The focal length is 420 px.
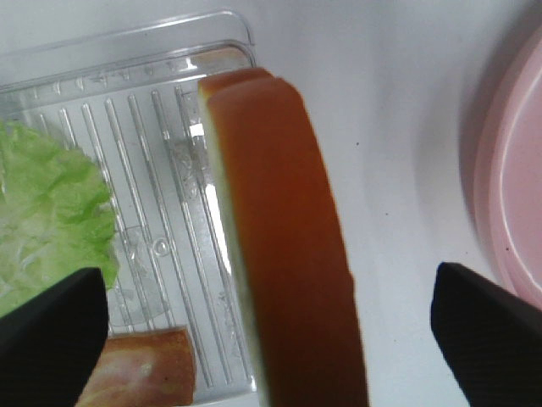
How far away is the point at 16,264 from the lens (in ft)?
0.631

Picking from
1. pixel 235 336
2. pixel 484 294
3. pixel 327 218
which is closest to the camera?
pixel 327 218

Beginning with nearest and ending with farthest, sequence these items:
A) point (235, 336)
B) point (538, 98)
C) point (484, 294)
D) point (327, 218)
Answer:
point (327, 218) → point (484, 294) → point (538, 98) → point (235, 336)

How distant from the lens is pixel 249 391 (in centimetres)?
23.7

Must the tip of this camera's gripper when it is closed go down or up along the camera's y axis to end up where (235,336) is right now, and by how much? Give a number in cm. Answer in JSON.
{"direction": "down", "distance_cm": 5.1}

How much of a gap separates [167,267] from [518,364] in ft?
0.563

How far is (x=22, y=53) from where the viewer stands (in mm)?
197

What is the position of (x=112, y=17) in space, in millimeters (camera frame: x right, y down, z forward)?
(-72, -77, 194)

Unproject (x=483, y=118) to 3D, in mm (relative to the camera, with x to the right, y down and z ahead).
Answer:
(104, -32, 205)

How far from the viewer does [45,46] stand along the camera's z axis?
19.6cm

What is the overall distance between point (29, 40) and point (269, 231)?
0.610 feet

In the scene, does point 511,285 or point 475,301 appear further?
point 511,285

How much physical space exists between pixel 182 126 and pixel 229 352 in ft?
0.410

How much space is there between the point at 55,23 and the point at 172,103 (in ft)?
0.207

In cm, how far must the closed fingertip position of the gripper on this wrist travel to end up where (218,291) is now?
11.0

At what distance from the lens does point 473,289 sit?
10.1 centimetres

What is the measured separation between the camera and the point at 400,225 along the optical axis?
21.7 cm

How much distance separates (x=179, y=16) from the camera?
0.193m

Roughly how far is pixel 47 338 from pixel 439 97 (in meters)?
0.188

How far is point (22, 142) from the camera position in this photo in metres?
0.192

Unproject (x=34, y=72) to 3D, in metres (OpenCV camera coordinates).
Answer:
(-0.110, -0.053, 0.198)

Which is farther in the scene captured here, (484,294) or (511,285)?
(511,285)

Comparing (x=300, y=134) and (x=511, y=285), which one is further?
(x=511, y=285)

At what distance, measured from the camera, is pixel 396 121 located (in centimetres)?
20.6

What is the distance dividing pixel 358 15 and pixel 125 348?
0.206m

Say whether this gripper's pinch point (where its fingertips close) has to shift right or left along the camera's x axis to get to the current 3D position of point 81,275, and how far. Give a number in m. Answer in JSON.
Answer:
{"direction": "left", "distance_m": 0.048}

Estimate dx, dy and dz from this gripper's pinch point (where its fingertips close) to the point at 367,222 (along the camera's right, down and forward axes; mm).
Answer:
(51, -12, 96)
